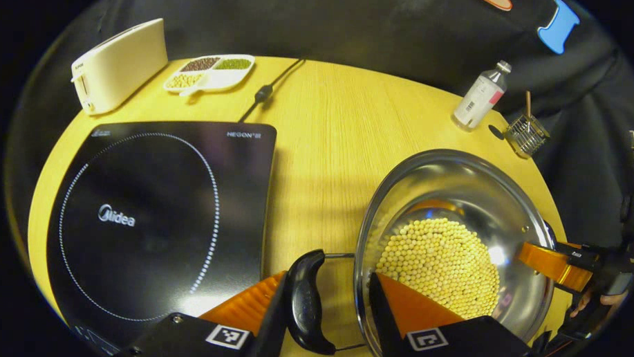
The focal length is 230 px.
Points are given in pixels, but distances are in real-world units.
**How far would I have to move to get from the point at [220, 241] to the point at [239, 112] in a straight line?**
21.5 centimeters

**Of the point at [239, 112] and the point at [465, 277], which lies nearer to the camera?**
the point at [465, 277]

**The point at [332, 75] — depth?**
38.3 centimeters

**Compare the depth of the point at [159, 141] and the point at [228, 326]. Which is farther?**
the point at [159, 141]

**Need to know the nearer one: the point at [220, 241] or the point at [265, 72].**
the point at [220, 241]

